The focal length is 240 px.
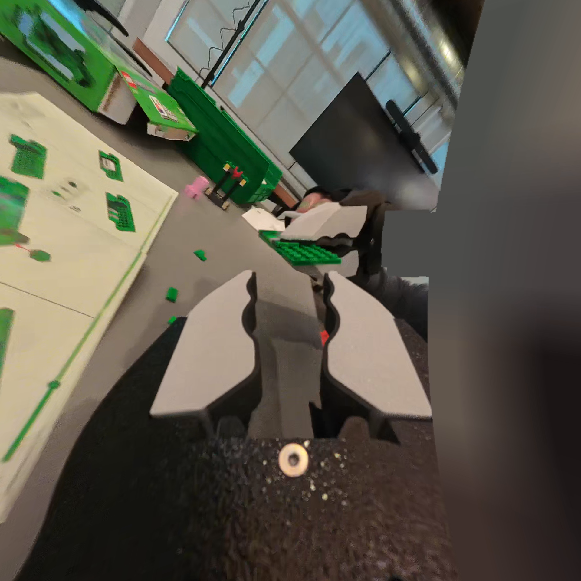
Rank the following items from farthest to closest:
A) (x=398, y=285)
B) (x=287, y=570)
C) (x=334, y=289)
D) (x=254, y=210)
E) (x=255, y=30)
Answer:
1. (x=255, y=30)
2. (x=254, y=210)
3. (x=398, y=285)
4. (x=334, y=289)
5. (x=287, y=570)

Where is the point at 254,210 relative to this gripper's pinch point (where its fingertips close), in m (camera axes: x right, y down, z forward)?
(-0.095, -0.199, 0.488)

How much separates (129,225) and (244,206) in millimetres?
442

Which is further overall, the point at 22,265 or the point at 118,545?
the point at 22,265

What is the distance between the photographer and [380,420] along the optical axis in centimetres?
6.2

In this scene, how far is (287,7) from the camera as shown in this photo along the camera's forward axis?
3136 millimetres

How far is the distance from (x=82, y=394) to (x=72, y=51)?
1.565ft

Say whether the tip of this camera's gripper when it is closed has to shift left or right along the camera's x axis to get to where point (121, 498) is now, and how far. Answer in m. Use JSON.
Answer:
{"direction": "left", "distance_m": 0.031}

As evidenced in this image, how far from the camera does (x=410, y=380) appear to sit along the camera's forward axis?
71 mm

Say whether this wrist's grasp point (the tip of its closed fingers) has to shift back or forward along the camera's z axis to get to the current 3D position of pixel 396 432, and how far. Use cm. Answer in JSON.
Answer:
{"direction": "back", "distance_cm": 8.6}

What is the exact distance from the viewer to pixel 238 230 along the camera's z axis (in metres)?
0.499

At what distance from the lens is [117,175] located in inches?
11.98

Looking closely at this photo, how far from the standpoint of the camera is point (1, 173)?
0.166 meters

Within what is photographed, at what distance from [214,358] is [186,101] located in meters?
0.683

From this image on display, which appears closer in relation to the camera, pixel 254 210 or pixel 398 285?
pixel 398 285

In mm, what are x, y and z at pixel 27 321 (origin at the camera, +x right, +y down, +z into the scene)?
(-145, 17, 135)

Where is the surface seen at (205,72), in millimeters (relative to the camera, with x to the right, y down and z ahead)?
(-1184, -3044, 3399)

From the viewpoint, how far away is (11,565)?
0.086 m

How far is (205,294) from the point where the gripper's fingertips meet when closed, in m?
0.163

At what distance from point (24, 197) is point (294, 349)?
292 mm

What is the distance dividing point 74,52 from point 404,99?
4.584 meters

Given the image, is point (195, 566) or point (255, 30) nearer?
point (195, 566)

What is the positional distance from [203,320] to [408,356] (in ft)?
0.237

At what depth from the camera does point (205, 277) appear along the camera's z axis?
0.973ft

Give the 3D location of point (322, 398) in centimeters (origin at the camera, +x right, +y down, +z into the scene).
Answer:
(1.0, 3.6, 8.1)

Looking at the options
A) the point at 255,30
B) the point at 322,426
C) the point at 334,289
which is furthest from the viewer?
the point at 255,30

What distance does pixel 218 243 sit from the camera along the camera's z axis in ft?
1.281
